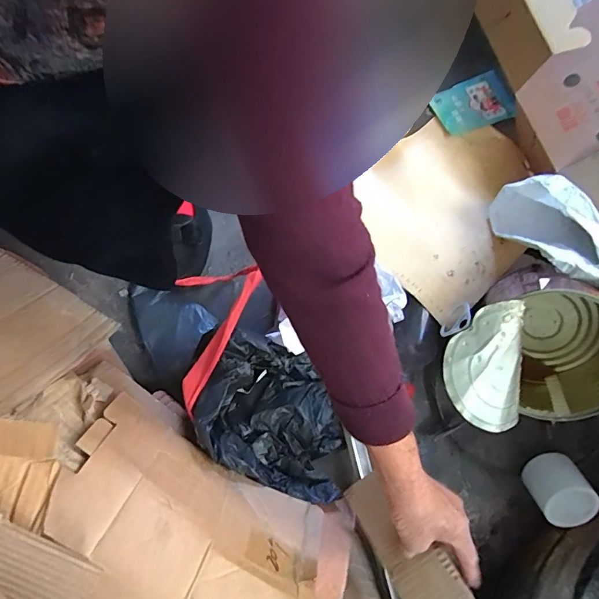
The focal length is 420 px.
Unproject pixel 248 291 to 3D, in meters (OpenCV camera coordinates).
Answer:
(-0.058, -0.009, 0.478)

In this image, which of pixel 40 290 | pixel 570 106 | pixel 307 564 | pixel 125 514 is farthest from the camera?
pixel 570 106

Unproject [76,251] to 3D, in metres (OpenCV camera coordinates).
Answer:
(-0.161, -0.034, 0.306)

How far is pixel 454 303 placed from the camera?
1.859ft

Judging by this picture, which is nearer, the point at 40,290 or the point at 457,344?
the point at 457,344

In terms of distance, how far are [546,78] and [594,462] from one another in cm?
54.7

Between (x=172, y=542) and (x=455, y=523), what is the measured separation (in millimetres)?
270

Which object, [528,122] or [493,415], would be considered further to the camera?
[528,122]

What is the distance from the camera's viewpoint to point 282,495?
0.51m

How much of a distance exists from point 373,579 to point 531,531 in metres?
0.21

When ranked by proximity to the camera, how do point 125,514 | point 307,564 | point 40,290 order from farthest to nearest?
point 40,290, point 307,564, point 125,514

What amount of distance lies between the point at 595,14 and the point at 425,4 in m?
0.29

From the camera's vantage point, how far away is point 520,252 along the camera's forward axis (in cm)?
60.7

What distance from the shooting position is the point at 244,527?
17.48 inches

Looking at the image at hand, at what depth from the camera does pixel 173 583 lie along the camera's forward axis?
0.37m

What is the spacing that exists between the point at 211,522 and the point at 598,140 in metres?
0.69

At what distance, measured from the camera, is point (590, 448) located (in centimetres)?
58.8

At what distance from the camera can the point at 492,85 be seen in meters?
0.75

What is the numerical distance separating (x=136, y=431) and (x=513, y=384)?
409mm

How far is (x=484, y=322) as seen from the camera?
448 millimetres

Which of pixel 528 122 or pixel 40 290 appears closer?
pixel 40 290

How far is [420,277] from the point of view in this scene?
0.58 metres

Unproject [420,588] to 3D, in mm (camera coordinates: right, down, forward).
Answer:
(128, 306, 448)
